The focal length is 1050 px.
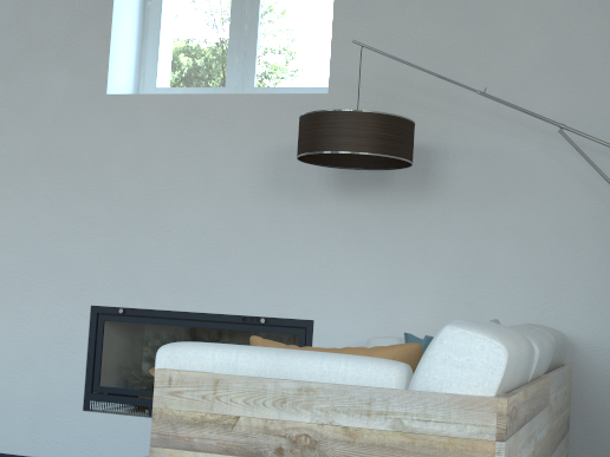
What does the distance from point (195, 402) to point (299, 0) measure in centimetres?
318

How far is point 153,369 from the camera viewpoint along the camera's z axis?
4889 millimetres

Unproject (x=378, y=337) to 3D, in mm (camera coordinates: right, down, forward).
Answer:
(307, 452, 4353)

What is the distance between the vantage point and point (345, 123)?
4.02 metres

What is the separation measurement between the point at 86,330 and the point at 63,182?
730mm

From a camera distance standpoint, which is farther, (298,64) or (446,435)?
(298,64)

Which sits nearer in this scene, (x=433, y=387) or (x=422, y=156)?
(x=433, y=387)

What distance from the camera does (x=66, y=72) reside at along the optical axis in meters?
5.15

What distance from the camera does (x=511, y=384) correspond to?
244 cm

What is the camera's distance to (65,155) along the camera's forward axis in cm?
511

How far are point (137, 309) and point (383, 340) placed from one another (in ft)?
4.18

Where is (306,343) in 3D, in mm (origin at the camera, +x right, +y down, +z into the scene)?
(8, 510, 4660)

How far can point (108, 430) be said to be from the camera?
491cm

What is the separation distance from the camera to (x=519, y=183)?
14.5 ft

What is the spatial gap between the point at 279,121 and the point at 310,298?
0.82m

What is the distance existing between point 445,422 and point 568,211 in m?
2.36

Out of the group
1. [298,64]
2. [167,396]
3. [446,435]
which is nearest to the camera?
[446,435]

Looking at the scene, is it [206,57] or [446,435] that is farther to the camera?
[206,57]

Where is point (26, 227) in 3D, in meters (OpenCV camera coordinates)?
(-1.36, -0.01, 5.14)

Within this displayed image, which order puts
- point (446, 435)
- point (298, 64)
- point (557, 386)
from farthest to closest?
point (298, 64) > point (557, 386) > point (446, 435)

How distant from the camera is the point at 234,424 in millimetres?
2331

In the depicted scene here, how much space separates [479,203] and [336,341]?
0.87 m

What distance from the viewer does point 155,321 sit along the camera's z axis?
193 inches
